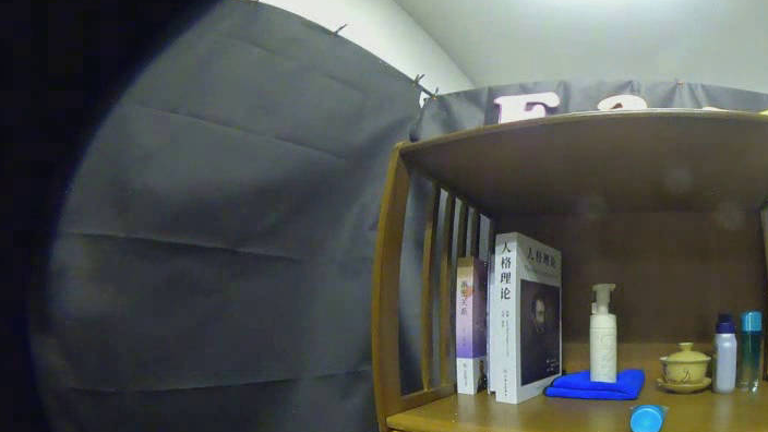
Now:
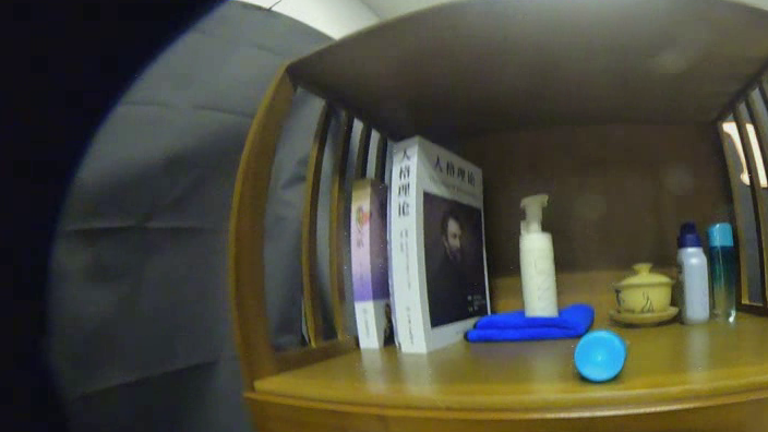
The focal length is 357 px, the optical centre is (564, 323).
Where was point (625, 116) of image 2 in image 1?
[682, 205]
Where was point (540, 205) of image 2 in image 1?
[608, 291]
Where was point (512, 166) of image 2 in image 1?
[585, 244]
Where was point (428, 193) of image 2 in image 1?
[523, 280]
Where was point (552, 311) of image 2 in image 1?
[612, 377]
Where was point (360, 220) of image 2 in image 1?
[464, 293]
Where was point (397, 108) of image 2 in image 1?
[491, 192]
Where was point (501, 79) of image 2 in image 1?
[580, 178]
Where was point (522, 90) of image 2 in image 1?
[597, 186]
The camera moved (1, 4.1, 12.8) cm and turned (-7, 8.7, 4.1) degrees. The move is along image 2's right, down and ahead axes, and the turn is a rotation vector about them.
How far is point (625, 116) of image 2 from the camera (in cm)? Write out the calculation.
Same point in image 1: (682, 205)
Lens distortion: too large to triangulate
Depth by eye ≈ 47.9 cm
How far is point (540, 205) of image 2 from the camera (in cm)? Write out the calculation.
Same point in image 1: (608, 291)
Lens distortion: too large to triangulate
Depth by eye ≈ 44.5 cm
